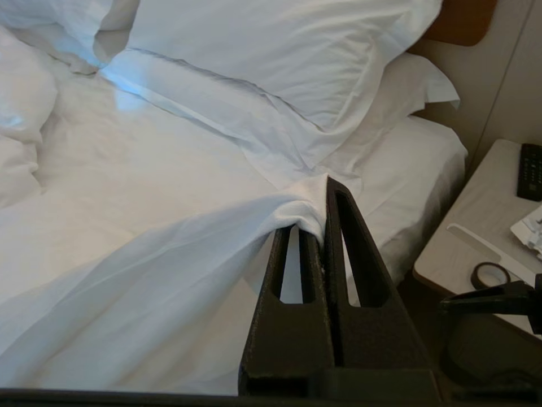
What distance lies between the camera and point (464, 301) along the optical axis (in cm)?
34.8

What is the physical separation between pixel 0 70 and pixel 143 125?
12.57 inches

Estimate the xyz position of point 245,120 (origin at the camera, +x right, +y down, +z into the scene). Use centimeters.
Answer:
(-5.3, -17.4, 77.0)

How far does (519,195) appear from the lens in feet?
2.37

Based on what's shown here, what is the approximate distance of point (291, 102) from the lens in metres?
0.70

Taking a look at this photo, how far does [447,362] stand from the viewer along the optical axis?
34.44 inches

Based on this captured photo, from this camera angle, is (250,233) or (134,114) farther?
(134,114)

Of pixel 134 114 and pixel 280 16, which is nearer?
pixel 280 16

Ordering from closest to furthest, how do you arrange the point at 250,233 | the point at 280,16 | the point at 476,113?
the point at 250,233
the point at 280,16
the point at 476,113

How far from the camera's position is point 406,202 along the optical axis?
2.244 feet

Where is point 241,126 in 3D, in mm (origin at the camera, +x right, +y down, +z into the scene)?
(-62, -165, 782)

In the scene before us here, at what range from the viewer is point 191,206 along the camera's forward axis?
0.68 meters

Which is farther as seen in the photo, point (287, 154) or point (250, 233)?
point (287, 154)

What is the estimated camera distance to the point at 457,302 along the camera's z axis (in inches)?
13.72

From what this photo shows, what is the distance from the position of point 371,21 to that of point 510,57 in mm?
354

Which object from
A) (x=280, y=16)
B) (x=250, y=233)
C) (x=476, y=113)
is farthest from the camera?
(x=476, y=113)

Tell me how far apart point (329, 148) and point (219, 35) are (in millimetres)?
346

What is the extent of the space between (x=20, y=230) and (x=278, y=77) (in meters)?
0.49

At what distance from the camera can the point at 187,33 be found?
2.773ft

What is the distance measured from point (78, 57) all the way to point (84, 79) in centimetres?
8.6

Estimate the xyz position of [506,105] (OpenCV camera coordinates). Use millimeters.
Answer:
(543, -226, 819)

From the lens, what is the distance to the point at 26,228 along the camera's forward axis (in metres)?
0.51

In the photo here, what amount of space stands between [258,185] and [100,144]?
1.348 feet
